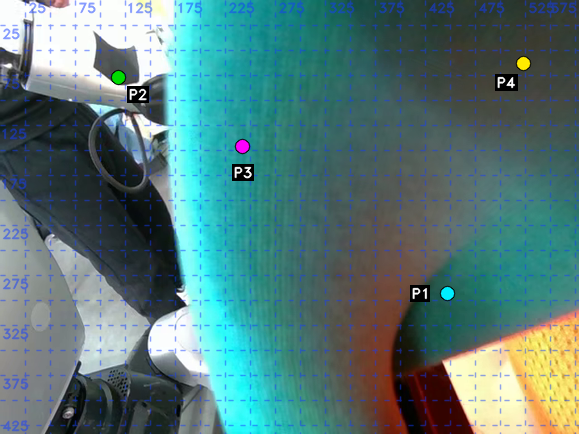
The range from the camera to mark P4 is 52 mm.
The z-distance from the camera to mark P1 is 65 mm.
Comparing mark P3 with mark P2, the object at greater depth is mark P2.
